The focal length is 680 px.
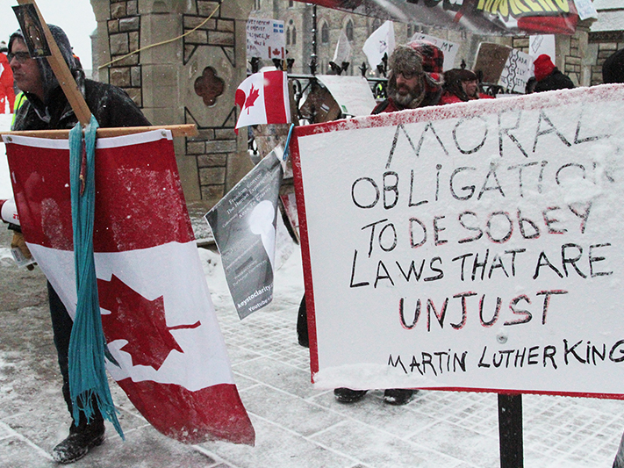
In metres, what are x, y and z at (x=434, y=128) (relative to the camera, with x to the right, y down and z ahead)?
(0.35, -0.30, 1.92)

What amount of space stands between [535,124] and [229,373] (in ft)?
4.47

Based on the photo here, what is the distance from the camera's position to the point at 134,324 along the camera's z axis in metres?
2.53

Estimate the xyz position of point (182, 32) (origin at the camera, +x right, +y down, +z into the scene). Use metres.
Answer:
(-1.37, -2.12, 7.17)

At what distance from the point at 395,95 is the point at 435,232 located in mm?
1760

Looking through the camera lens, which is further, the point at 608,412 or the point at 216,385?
the point at 608,412

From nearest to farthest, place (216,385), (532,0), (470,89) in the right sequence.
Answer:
(216,385) < (470,89) < (532,0)

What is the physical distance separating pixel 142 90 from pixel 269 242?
5.52m

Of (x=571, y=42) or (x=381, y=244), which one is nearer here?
(x=381, y=244)

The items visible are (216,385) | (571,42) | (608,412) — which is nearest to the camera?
(216,385)

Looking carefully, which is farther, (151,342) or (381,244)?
(151,342)

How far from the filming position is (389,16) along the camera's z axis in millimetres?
6535

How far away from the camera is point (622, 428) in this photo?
310 cm

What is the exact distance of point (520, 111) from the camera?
5.94 ft

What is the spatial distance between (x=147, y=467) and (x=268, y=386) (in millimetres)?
986

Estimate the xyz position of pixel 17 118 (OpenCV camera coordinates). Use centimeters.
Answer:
(-132, -52, 306)

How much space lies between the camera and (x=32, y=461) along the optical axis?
9.38ft

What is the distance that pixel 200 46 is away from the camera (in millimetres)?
7319

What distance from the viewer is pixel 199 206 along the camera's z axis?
25.0ft

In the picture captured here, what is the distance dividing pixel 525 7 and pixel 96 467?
758 centimetres

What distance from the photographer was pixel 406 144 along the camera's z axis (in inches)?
77.0

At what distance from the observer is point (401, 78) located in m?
3.49

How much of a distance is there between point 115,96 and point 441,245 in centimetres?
159
